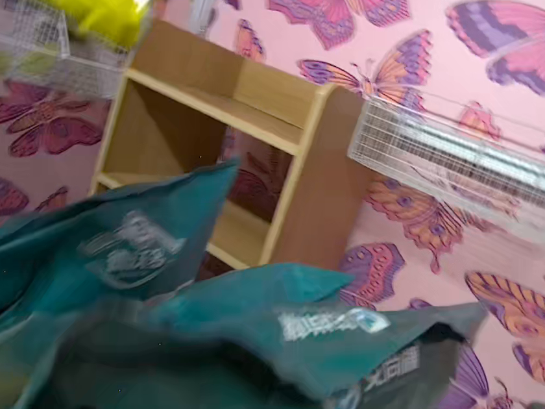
Prompt: depth check: pixel (193, 206) vs pixel (128, 95), which is farther
Answer in a sentence.
Response: Pixel (128, 95) is deeper.

Prompt: depth check: pixel (412, 241) vs pixel (72, 210), which is farther
Answer in a sentence.
Response: Pixel (412, 241) is deeper.

Prompt: So how far away from us is pixel (163, 126) in this picture? Answer in a sentence.
Response: The camera is 728 millimeters from pixel (163, 126).

Prompt: What's the depth to pixel (381, 292)? Tell me briefly.
Response: Roughly 755 millimeters from the viewpoint.

Prompt: Length of the straight line joining pixel (163, 126) and pixel (128, 95)? Tell me briefly.
Response: Looks like 90 millimeters.

Prompt: How far from the camera would you say pixel (412, 233) is? Tell me briefly.
Response: Estimated at 726 millimeters.

